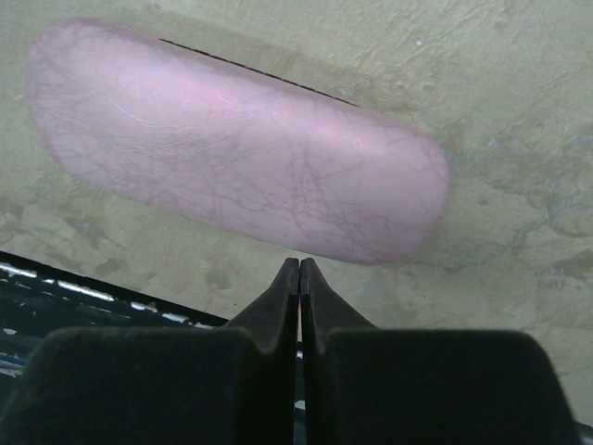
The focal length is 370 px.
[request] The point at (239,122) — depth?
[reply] The point at (239,122) sits 12.0 cm from the camera.
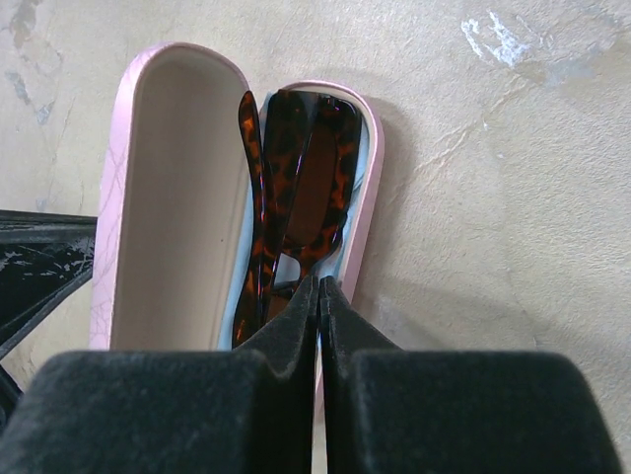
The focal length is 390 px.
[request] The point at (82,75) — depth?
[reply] The point at (82,75) sits 25.5 cm from the camera.
